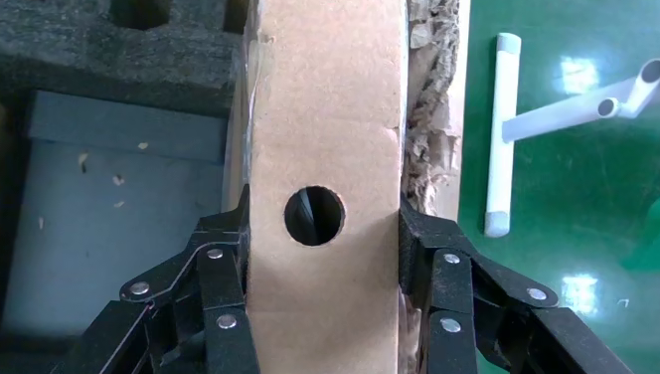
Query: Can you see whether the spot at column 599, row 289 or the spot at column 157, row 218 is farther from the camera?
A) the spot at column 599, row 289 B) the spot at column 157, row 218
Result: A
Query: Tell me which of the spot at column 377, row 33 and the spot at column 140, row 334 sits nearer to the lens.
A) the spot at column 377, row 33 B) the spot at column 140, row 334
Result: B
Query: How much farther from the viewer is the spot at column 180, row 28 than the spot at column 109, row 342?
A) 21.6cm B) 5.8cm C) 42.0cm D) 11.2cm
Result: A
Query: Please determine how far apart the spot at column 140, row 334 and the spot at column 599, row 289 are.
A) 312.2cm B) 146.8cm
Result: B
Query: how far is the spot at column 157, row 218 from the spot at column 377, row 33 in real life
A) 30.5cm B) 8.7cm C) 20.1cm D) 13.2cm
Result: A
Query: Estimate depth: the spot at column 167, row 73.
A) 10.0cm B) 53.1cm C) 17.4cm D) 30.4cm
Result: D
